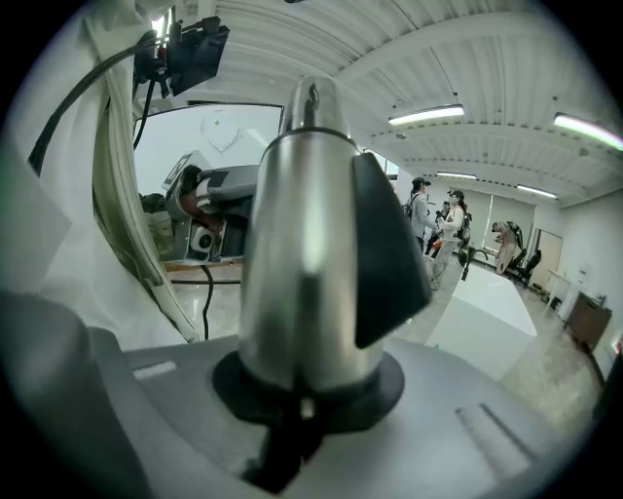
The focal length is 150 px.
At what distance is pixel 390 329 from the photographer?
85mm

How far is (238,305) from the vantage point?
1.34 m

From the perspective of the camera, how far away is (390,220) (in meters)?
0.09

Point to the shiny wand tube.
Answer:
(307, 264)
